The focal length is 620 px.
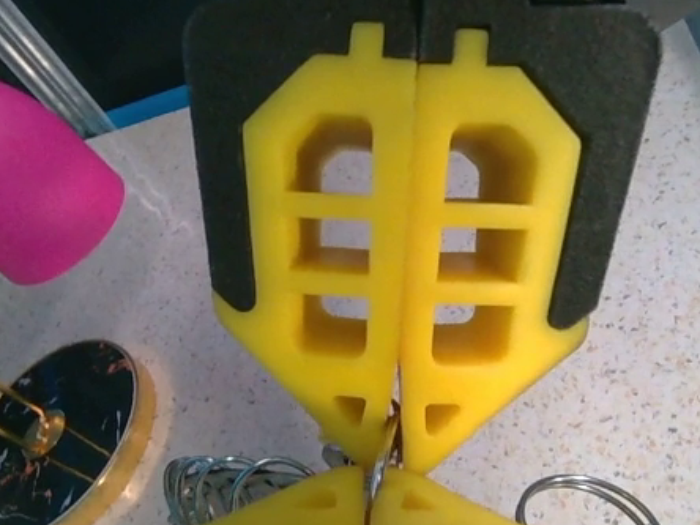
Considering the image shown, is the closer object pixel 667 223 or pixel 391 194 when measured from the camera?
pixel 391 194

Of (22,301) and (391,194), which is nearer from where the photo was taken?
(391,194)

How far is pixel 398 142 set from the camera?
0.07m

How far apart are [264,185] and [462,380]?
0.04m

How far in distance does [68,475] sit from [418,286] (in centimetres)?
38.7

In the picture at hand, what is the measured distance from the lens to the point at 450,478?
1.032 feet

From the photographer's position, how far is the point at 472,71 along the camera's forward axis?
70mm

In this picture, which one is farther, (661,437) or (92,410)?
(92,410)

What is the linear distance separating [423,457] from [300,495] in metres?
0.02

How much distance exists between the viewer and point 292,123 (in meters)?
0.07

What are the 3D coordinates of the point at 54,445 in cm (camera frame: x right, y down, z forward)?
(-20.0, 12.3, 41.4)

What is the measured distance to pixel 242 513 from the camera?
0.07 meters

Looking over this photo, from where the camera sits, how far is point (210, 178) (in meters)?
0.08

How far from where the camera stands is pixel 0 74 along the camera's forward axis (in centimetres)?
71.7

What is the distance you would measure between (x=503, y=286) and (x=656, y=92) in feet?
1.34

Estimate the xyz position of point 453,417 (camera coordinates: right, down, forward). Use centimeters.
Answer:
(1.5, 2.3, 8.9)

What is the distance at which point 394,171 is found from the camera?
0.247 feet

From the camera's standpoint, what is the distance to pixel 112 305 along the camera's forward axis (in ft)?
1.71

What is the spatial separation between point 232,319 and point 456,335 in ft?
0.11

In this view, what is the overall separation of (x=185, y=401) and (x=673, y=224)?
33.0cm

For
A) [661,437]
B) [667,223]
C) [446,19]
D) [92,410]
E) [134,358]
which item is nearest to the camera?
[446,19]

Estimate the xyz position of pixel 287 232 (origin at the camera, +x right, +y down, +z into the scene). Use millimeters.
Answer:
(-8, -4, 80)

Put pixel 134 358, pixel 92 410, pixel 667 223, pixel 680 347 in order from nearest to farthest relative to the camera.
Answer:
pixel 680 347, pixel 667 223, pixel 92 410, pixel 134 358
